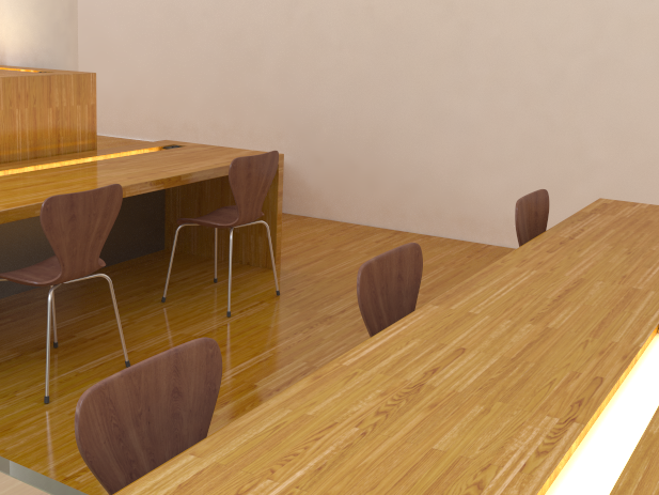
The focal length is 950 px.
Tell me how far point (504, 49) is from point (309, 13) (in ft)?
4.31

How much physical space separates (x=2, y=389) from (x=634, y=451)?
2327 mm

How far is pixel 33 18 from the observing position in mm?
4871

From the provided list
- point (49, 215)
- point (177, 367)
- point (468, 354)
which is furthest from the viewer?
point (49, 215)

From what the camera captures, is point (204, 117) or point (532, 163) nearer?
point (532, 163)

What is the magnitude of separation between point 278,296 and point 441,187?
1721 mm

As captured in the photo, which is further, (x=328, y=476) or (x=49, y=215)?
(x=49, y=215)

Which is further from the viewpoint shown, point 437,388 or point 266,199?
point 266,199

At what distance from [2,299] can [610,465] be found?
328 centimetres

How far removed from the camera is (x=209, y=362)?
1.78 metres

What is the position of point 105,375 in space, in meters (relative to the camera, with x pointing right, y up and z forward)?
(-0.81, -0.46, 3.41)

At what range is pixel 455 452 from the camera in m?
1.56

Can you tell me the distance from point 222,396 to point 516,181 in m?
2.85

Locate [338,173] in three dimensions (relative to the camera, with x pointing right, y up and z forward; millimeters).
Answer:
(55, 477, 6110)

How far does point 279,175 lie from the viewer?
4.81 m

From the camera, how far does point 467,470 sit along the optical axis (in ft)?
4.91

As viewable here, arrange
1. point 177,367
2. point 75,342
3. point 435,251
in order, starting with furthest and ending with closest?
1. point 435,251
2. point 75,342
3. point 177,367

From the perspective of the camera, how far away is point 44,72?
4.61 meters

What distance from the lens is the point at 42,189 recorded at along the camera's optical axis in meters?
3.61

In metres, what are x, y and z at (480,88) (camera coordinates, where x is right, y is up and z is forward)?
(0.88, 0.93, 5.55)

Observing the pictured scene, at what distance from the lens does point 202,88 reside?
6497mm

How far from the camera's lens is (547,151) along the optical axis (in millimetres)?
5430

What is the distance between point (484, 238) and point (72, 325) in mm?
2710
